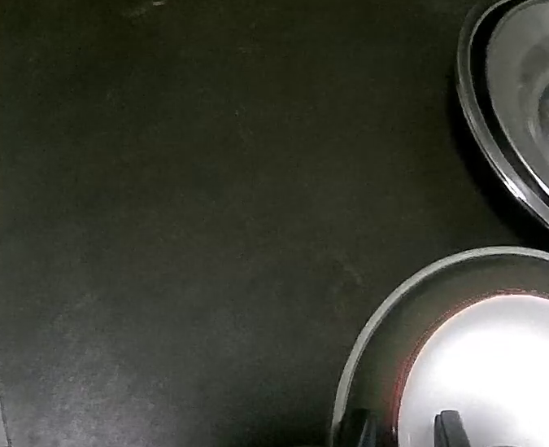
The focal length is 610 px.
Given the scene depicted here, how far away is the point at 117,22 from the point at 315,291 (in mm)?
155

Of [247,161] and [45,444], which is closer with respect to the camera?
[45,444]

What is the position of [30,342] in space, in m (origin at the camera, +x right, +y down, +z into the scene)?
(-0.088, 0.039, 0.201)

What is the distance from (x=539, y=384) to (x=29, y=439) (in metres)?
0.170

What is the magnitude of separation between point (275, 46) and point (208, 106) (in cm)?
4.6

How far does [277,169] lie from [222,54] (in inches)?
2.52

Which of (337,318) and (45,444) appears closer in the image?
(45,444)

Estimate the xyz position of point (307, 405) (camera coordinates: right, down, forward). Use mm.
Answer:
(10, 62, 204)

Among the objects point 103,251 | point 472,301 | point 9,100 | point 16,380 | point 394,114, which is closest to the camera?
point 472,301

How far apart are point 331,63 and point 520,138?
0.091 metres

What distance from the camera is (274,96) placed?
0.260 m

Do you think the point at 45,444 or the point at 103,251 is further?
the point at 103,251

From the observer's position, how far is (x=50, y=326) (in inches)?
8.05

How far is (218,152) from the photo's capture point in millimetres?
243

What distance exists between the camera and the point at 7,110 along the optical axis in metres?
0.240

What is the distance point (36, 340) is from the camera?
20.2cm

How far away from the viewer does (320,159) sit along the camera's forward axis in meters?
0.249

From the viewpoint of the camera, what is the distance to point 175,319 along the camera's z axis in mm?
212

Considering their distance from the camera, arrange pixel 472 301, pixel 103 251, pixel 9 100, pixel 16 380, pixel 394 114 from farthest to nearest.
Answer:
1. pixel 394 114
2. pixel 9 100
3. pixel 103 251
4. pixel 16 380
5. pixel 472 301

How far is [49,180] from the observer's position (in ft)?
0.750

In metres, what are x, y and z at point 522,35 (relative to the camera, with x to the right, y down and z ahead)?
(0.116, -0.094, 0.269)

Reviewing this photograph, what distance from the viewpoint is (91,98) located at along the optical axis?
247 mm

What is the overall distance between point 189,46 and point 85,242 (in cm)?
10.1
